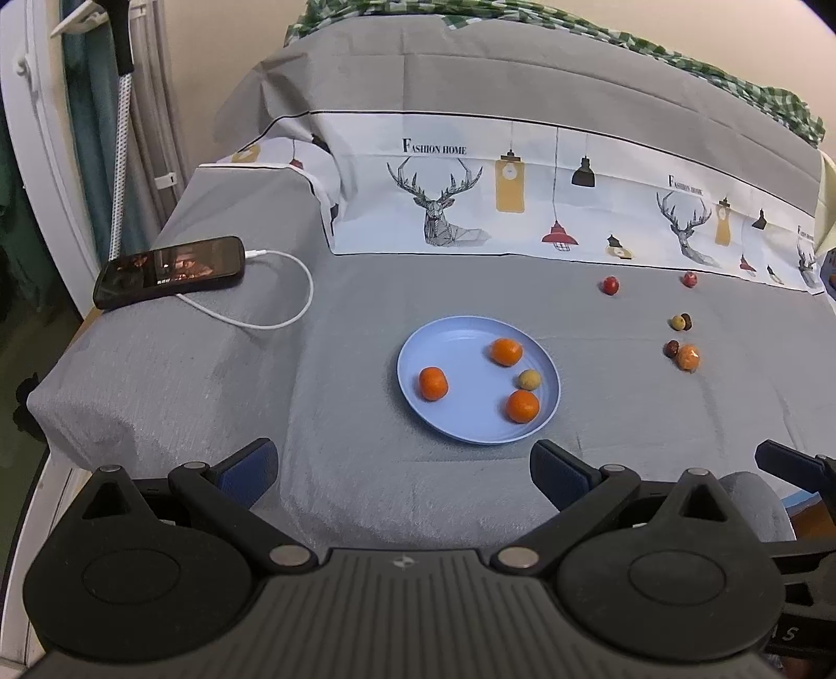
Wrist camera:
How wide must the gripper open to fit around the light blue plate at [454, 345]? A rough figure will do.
About 8 inches

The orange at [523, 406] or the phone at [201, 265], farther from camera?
The orange

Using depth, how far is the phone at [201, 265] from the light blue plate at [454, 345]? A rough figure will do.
About 12 inches

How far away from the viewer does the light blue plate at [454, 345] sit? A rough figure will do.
About 20 inches

